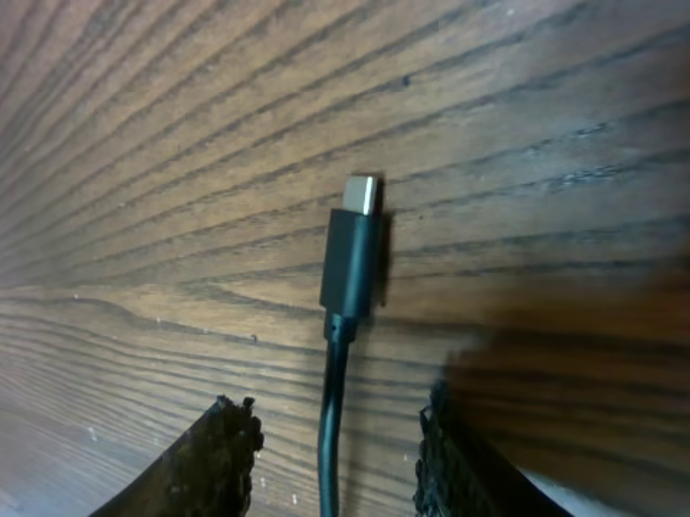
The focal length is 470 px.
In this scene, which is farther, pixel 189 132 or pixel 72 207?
pixel 72 207

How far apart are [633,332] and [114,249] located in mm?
150

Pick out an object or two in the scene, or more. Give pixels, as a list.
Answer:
- cable (331, 438)

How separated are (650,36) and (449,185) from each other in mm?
36

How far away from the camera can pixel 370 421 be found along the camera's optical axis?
4.42 inches

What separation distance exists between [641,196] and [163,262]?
12.5cm

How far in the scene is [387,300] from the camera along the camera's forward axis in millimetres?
99

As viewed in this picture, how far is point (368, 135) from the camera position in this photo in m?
0.091

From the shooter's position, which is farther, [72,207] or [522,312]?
[72,207]

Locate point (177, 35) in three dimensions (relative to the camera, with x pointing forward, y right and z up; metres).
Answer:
(0.113, -0.041, 0.055)

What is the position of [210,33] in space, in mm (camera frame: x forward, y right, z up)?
(106, -31, 52)

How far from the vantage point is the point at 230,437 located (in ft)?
0.254

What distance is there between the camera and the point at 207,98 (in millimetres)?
112

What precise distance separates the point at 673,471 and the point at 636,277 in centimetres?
3.4

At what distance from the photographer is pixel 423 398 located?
10.1cm

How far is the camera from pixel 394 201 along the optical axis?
9.2 centimetres

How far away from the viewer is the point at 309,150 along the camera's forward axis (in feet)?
0.327

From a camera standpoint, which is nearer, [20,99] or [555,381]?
[555,381]
